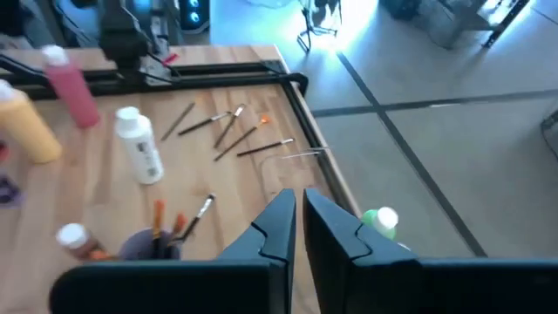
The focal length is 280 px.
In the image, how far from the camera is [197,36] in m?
2.292

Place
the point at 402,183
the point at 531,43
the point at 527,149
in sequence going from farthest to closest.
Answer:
the point at 531,43
the point at 527,149
the point at 402,183

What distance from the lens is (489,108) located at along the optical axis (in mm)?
2337

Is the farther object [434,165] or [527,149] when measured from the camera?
[527,149]

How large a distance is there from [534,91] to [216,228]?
133.08 inches

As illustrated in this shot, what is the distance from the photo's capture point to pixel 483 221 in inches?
64.42

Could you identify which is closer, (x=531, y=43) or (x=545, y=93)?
(x=545, y=93)

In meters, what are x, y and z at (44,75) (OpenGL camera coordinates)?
(-0.467, 0.158, -0.561)

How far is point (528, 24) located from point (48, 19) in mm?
4918

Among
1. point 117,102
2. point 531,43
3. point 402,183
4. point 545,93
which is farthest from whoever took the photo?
point 531,43

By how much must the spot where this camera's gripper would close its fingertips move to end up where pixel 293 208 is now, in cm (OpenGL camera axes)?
(-0.5, 0.2, 2.2)

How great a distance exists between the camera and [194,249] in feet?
1.524

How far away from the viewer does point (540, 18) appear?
371.5cm

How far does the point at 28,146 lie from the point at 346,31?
2800 millimetres

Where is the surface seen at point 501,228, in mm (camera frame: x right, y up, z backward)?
(1309, -434, -1622)

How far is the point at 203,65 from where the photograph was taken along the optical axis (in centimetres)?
72.9

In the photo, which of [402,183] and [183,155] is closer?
[183,155]

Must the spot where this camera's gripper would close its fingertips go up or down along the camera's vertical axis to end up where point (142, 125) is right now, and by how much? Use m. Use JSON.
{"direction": "up", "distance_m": 0.063}

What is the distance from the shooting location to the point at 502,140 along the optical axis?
211.1 centimetres

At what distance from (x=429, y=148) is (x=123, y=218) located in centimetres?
196.6

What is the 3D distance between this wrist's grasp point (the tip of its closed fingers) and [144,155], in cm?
41.4

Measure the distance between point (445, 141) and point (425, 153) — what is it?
24.3 cm

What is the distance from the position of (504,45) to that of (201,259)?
13.143 ft

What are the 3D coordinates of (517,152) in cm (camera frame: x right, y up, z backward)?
(177.9, 1.5, -206.0)

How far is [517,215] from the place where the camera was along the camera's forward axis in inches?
66.99

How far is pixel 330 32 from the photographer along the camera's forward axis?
8.674ft

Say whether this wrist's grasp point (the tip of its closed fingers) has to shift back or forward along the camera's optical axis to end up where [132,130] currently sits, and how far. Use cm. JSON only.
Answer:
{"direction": "forward", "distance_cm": 30.9}
